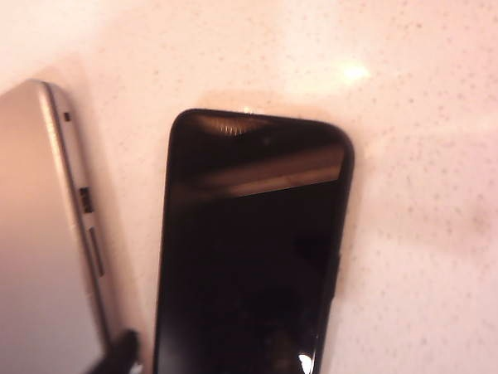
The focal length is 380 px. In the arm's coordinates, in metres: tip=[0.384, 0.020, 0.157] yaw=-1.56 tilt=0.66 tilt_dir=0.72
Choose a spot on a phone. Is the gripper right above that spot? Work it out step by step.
Phone: at (249, 258)
Spot straight below the gripper: (288, 285)
Offset right in the image: about -0.017 m
Offset up in the image: about 0.008 m
Image right, in the arm's axes = (cos(yaw), sin(yaw)) = (cos(-1.56), sin(-1.56)) = (0.011, -1.000)
Image up, in the arm's axes = (-sin(yaw), cos(yaw)) = (1.000, 0.011)
Move = offset right * image right + offset up * image up = -0.017 * (0.011, -1.000) + 0.008 * (1.000, 0.011) = (0.008, 0.017) m
New position = tip + move = (0.384, 0.020) + (0.008, 0.017) = (0.392, 0.037) m
Distance to move = sqrt(0.008^2 + 0.017^2) = 0.019 m
Lined up (within 0.02 m)? 0.019 < 0.02, so yes
